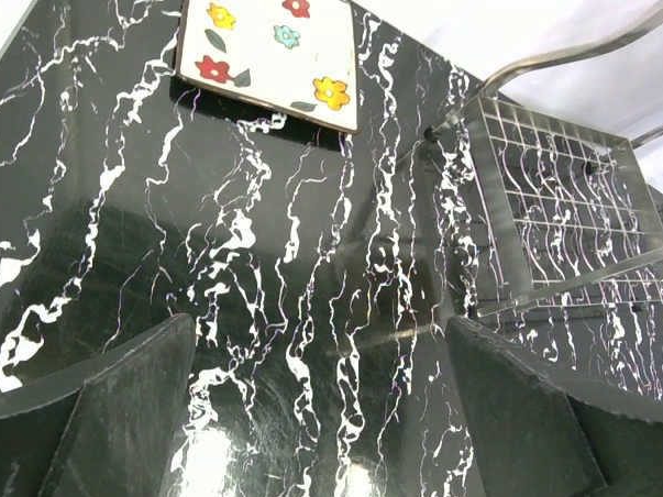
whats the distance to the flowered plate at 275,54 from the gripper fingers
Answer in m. 0.442 m
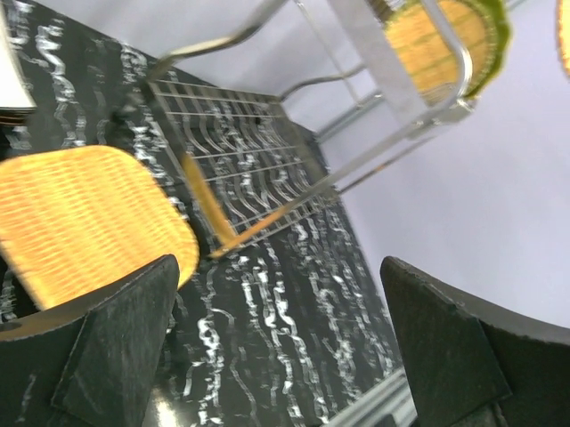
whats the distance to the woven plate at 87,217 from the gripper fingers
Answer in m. 0.335 m
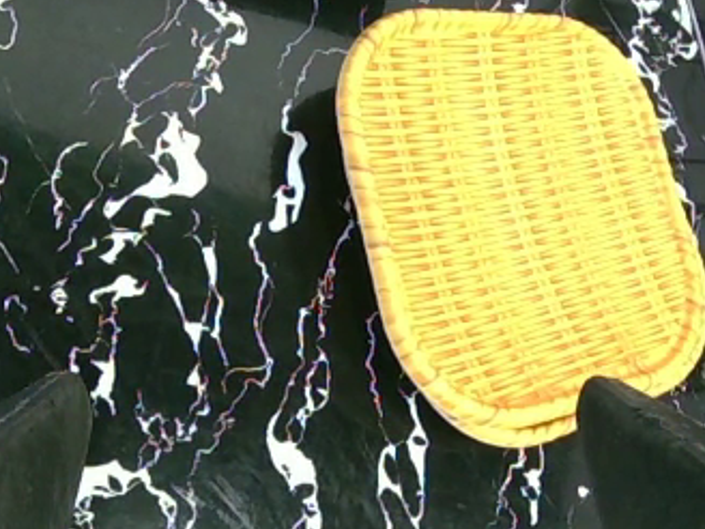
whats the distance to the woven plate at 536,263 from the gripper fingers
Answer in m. 0.285 m
